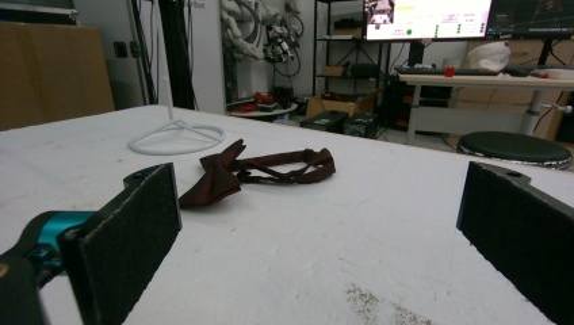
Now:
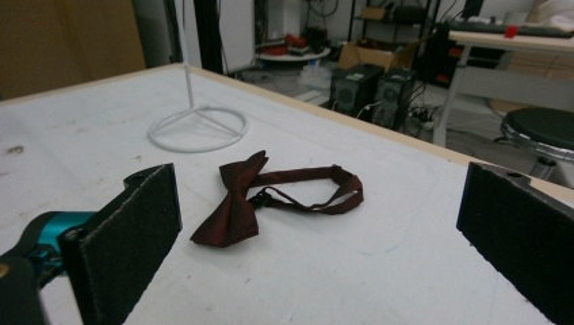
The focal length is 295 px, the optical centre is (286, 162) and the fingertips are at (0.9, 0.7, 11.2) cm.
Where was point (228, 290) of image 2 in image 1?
[214, 237]
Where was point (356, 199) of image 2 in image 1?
[329, 170]
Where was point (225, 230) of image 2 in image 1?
[209, 192]
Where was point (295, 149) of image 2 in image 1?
[270, 147]
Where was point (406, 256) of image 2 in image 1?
[378, 204]
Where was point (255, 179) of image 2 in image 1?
[234, 162]
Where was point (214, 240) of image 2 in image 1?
[198, 200]
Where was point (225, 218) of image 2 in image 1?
[208, 184]
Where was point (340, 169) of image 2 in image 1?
[312, 152]
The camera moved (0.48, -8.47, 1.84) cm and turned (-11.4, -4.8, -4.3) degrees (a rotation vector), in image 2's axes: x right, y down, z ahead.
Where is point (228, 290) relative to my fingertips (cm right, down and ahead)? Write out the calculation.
In image 1: (214, 237)
Lens distortion: small
Without the rotation = (214, 237) rotated by (11.4, 4.8, 4.3) degrees = (238, 172)
Parallax in y = 172 - 290 = -118 px
Pixels from centre = 172 - 162 = 10 px
Depth = (focal length * move down - pixels from centre * move ahead) / parallax = (295 * (-8.47) - 10 * 1.84) / (-118) = (-2498.65 - 18.4) / (-118) = -2517.05 / (-118) = 21.3 cm
Right of the camera = (x - centre x) * depth / focal length = (228 - 286) * 21.3 / 295 = -4.2 cm
Down from the camera = (y - centre y) * depth / focal length = (290 - 162) * 21.3 / 295 = 9.2 cm
From the fingertips = (right, down, depth) - fingertips = (-4.2, 9.2, 21.3) - (0.9, 0.7, 11.2) = (-5.1, 8.5, 10.1) cm
Between the fingers? no
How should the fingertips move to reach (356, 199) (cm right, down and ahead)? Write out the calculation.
In image 1: (329, 170)
Lens distortion: small
Without the rotation = (329, 170) rotated by (11.4, 4.8, 4.3) degrees = (357, 115)
Parallax in y = 115 - 199 = -84 px
Pixels from centre = 115 - 162 = -47 px
Depth = (focal length * move down - pixels from centre * move ahead) / parallax = (295 * (-8.47) - (-47) * 1.84) / (-84) = (-2498.65 - (-86.48)) / (-84) = -2412.17 / (-84) = 28.7 cm
Right of the camera = (x - centre x) * depth / focal length = (356 - 286) * 28.7 / 295 = 6.8 cm
Down from the camera = (y - centre y) * depth / focal length = (199 - 162) * 28.7 / 295 = 3.6 cm
From the fingertips = (right, down, depth) - fingertips = (6.8, 3.6, 28.7) - (0.9, 0.7, 11.2) = (5.9, 2.9, 17.5) cm
Between the fingers? no
